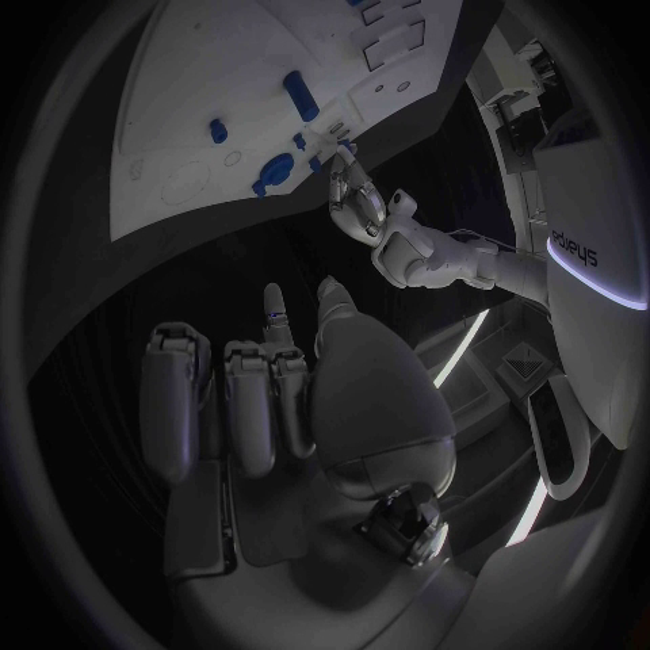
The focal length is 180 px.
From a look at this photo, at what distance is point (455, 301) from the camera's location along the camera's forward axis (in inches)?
44.94

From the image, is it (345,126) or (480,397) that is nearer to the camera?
(345,126)

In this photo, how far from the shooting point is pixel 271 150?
20.9 cm

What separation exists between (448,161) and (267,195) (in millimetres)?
1332

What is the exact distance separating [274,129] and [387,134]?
350mm

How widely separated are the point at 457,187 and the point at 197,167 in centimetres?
148.3

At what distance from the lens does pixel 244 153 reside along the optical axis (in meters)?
0.179

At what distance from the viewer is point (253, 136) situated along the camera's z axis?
0.525 feet

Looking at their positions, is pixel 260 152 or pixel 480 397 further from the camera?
pixel 480 397

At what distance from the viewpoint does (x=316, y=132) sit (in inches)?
8.26

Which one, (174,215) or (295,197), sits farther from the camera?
(295,197)

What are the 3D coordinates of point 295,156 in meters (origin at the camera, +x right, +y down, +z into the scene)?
(-0.043, -0.231, 0.262)

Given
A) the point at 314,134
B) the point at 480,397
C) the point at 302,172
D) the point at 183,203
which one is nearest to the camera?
the point at 183,203

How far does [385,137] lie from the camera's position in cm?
36.2

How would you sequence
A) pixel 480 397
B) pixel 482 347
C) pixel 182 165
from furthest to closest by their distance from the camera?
pixel 482 347, pixel 480 397, pixel 182 165

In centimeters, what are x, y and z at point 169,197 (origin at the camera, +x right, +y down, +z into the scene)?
(-17.4, -11.7, 14.7)

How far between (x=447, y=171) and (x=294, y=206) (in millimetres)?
1174

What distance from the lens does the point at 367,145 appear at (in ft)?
1.218

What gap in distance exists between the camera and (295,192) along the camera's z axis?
43.9 cm

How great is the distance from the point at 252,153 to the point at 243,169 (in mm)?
28

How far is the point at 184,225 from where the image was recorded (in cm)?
22.6

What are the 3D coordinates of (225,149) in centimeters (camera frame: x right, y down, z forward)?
(-10.7, -15.6, 15.1)

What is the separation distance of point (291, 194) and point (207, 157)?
1.050ft
